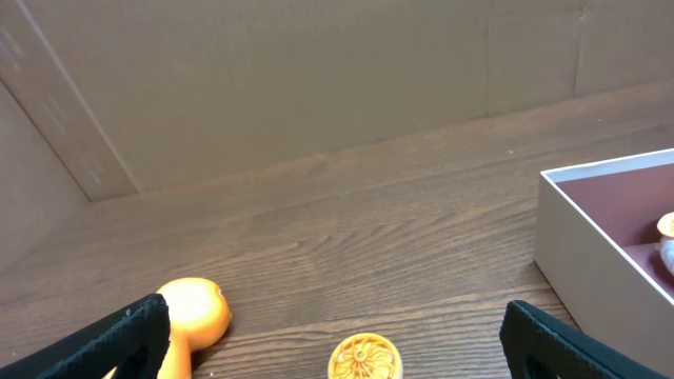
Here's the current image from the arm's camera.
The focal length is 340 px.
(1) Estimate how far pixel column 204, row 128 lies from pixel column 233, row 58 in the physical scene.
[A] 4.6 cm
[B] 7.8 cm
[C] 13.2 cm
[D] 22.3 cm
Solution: C
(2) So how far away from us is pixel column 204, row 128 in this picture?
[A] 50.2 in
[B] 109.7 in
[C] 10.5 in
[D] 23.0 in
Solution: D
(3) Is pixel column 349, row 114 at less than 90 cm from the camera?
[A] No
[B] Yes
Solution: B
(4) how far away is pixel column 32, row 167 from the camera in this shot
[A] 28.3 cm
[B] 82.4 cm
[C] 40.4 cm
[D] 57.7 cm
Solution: D
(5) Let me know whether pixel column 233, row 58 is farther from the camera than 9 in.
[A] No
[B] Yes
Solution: B
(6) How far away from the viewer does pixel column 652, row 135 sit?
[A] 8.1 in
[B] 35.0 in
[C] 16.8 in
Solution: C
